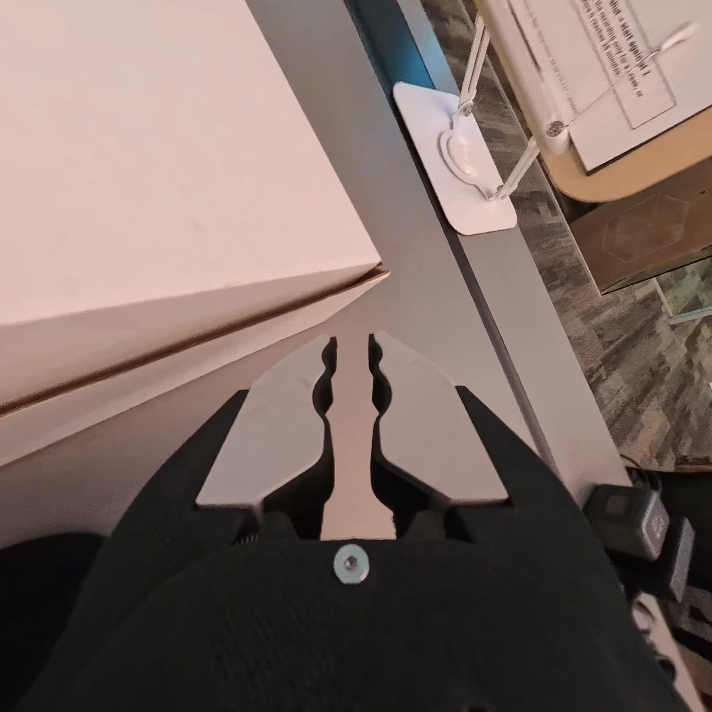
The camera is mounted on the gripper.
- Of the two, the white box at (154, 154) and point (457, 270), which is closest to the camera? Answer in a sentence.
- Of the white box at (154, 154) and point (457, 270), the shallower in depth is the white box at (154, 154).
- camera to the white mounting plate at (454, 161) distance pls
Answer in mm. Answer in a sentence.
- The camera sees the white mounting plate at (454, 161) at a depth of 408 millimeters.
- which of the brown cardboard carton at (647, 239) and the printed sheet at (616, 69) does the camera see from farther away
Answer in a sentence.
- Of the brown cardboard carton at (647, 239) and the printed sheet at (616, 69), the one sitting further away is the brown cardboard carton.
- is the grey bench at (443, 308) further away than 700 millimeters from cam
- no
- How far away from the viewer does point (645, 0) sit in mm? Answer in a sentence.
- Measured from the camera, point (645, 0) is 226 millimeters away.
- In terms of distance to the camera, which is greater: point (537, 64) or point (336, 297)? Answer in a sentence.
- Ranking point (537, 64) and point (336, 297) by depth, the farther comes out as point (537, 64).
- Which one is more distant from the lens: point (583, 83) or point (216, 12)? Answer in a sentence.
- Of point (583, 83) and point (216, 12), the one farther from the camera is point (583, 83).
